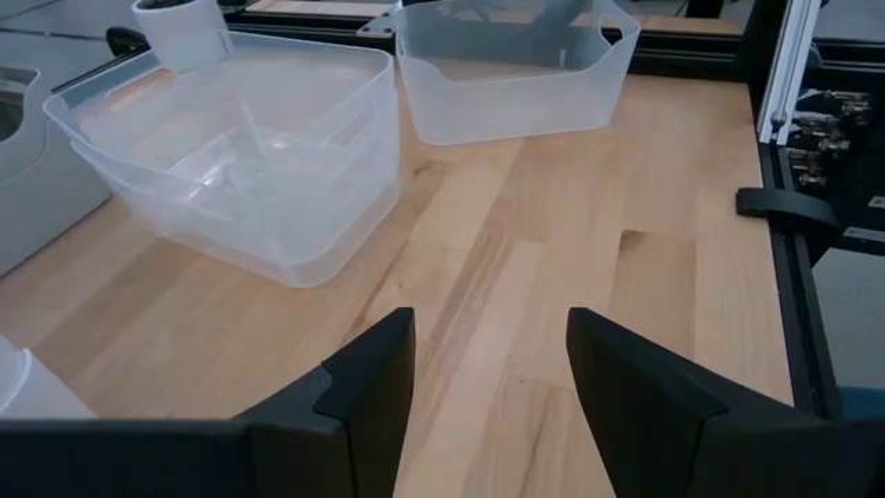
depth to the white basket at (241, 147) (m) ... 0.414
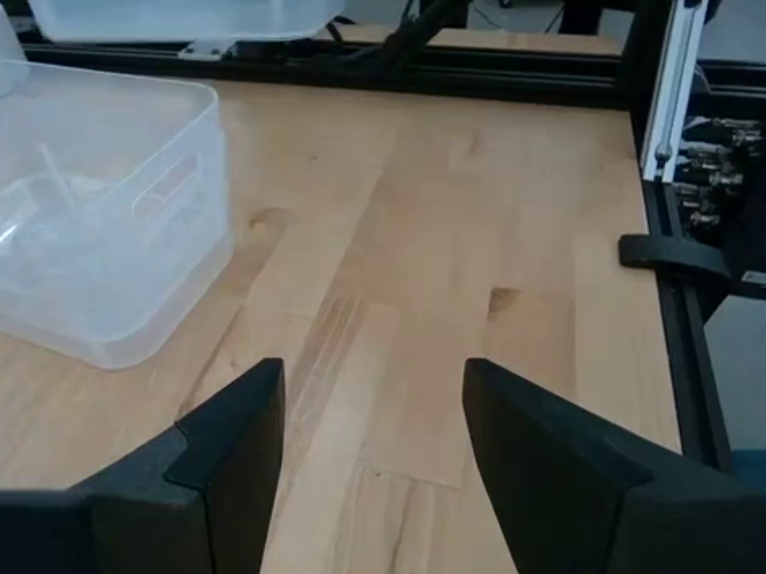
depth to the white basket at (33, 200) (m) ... 0.400
